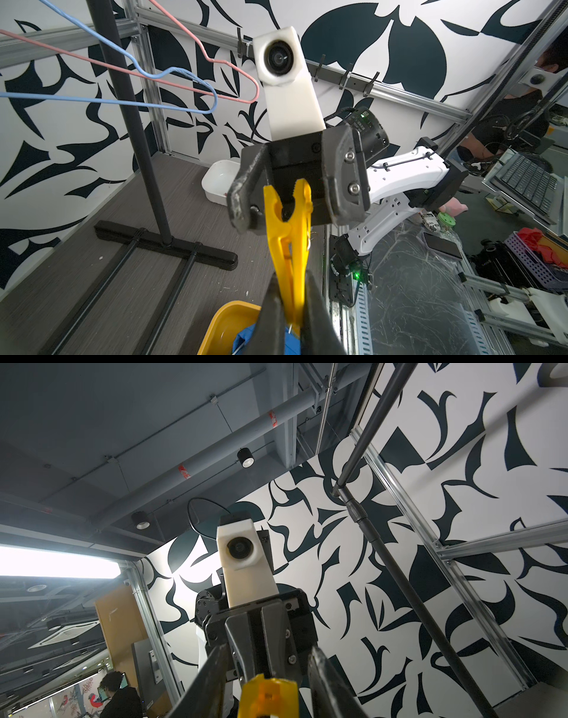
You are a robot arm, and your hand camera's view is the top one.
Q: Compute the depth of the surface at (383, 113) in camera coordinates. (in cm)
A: 64.5
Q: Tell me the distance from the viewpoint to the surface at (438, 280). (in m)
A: 0.696
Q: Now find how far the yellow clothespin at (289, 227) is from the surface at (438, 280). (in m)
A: 0.874
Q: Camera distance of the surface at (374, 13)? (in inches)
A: 19.8
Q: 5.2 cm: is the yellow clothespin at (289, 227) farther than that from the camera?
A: yes
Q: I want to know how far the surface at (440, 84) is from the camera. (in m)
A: 0.574
